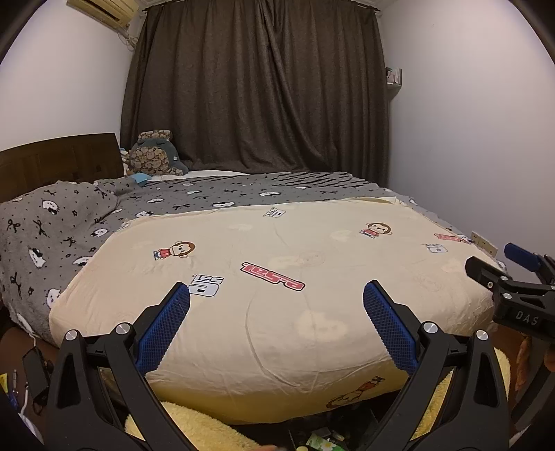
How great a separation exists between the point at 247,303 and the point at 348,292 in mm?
184

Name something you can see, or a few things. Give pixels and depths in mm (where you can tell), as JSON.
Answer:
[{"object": "dark curtain", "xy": [256, 87], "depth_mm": 1517}, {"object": "black adapter", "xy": [32, 371]}, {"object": "yellow fluffy rug", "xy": [194, 423]}, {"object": "plush toy", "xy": [153, 156], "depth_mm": 1509}, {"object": "cream quilt", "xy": [277, 249], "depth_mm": 522}, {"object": "green packet", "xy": [321, 442]}]

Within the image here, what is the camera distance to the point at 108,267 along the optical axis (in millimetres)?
418

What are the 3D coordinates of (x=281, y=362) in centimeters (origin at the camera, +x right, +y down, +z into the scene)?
(0.5, 19.7, 25.8)

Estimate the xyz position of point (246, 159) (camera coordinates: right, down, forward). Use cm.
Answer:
(-25.8, -53.8, 172.0)

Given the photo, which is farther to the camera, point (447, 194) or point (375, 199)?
point (447, 194)

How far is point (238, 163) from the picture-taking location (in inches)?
68.11

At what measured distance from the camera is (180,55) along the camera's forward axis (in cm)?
131.9

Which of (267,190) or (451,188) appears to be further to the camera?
(451,188)

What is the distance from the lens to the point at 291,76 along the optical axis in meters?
1.523

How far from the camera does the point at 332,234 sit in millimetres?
596

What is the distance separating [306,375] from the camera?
0.253 m

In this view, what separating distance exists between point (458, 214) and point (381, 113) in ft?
3.894

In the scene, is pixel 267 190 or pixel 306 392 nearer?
pixel 306 392

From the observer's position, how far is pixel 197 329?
0.288 metres

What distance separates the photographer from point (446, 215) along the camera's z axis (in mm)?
1287

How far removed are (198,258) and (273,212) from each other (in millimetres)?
348

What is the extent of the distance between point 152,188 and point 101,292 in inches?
40.28
